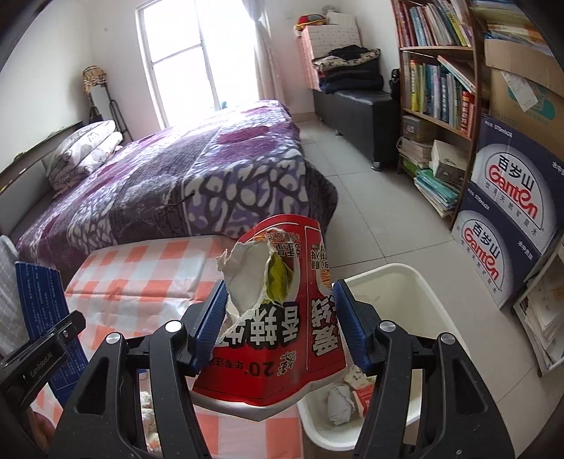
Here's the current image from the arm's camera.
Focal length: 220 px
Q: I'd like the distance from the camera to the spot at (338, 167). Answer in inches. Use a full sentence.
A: The spot at (338, 167) appears at a camera distance of 46.0 inches.
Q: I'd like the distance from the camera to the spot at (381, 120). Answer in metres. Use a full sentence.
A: Along the camera's viewing axis, the spot at (381, 120) is 0.863 metres out.
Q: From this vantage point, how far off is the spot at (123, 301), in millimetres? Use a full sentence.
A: Measured from the camera, the spot at (123, 301) is 309 millimetres away.
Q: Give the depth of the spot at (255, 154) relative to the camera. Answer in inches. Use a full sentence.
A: In this image, the depth of the spot at (255, 154) is roughly 19.4 inches.
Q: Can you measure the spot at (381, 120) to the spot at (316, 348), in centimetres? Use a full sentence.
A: The spot at (381, 120) and the spot at (316, 348) sit about 107.1 centimetres from each other.
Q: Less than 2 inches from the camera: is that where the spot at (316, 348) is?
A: No.
